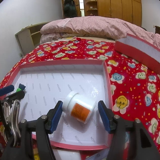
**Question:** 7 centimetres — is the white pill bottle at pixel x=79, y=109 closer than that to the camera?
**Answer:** No

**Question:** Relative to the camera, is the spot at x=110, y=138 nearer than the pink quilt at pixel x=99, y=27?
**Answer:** Yes

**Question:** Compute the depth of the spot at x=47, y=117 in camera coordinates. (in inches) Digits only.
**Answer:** 2.7

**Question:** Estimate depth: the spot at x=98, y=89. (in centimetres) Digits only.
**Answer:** 15.7

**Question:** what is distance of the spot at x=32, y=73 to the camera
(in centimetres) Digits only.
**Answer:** 20.8

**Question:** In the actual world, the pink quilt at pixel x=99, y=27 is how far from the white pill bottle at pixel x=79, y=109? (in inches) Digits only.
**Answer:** 24.9

